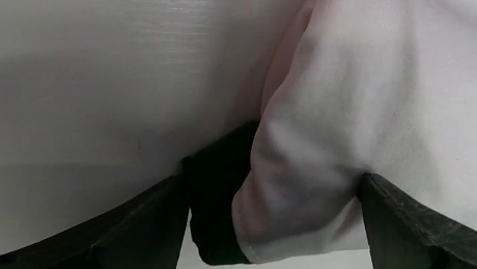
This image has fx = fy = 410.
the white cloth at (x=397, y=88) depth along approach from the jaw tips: 1.2 centimeters
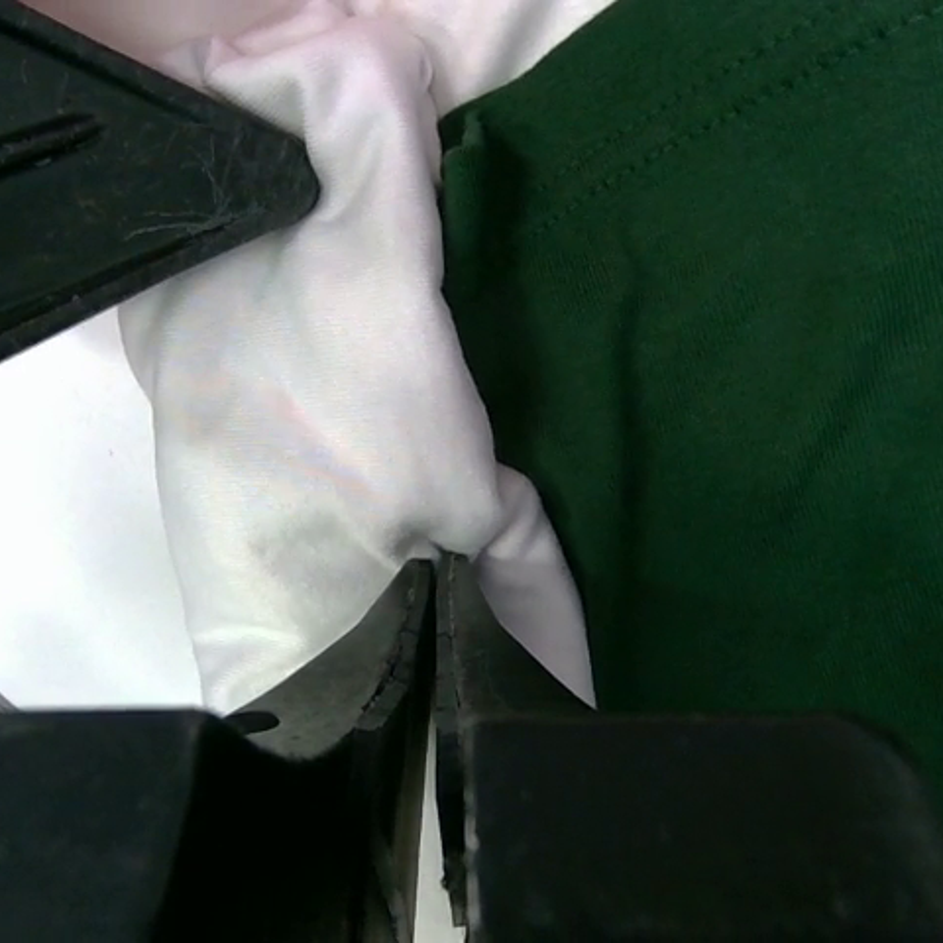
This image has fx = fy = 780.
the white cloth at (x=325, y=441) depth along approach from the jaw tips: 1.2 centimeters
